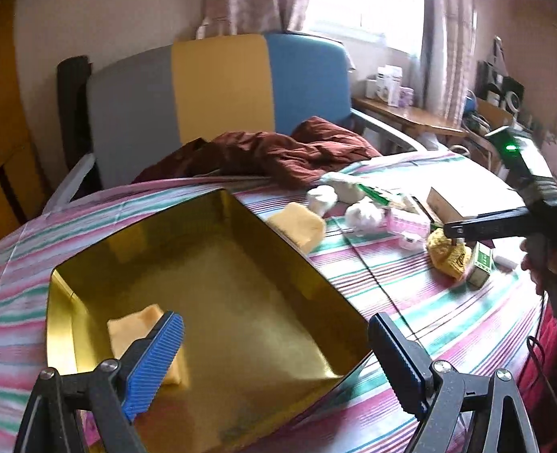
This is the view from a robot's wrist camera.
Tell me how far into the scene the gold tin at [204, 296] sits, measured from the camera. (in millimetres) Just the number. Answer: 257
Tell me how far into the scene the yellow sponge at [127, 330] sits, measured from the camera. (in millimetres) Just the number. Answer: 182
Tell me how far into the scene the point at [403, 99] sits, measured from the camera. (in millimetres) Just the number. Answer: 1179
